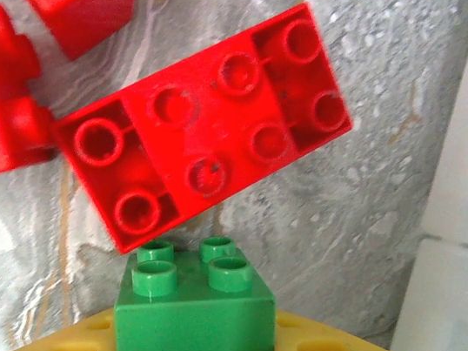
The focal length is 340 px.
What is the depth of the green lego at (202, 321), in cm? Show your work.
Real size ≈ 3.1 cm
Edges: (115, 321), (274, 321)
Apparent size = 274 - 115 = 159 px
Distance = focal length * real size / apparent size = 340 * 3.1 / 159 = 6.6 cm
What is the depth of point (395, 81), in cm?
10.4
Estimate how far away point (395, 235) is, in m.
0.11
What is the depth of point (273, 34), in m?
0.08
